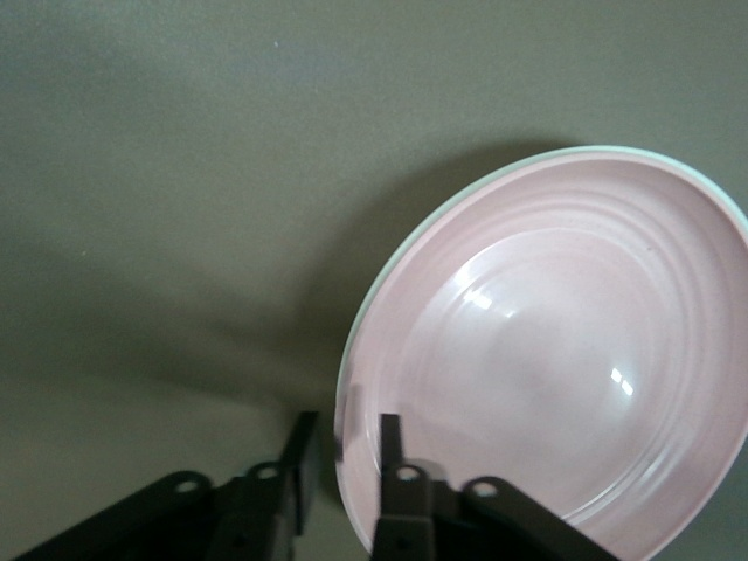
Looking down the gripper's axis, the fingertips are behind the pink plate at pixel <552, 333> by 3.3 centimeters.
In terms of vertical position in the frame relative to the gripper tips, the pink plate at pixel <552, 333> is further up.
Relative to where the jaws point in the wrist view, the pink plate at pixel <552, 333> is 3.9 centimeters up.
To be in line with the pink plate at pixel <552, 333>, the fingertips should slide 8.5 centimeters to the right.
